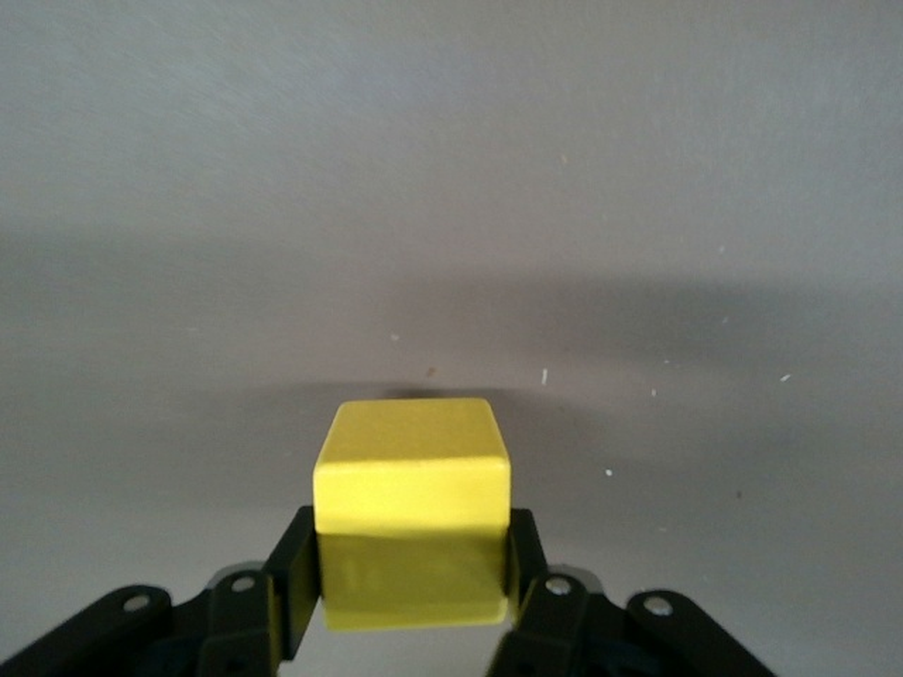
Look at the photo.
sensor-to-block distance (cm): 13.9
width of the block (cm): 5.0
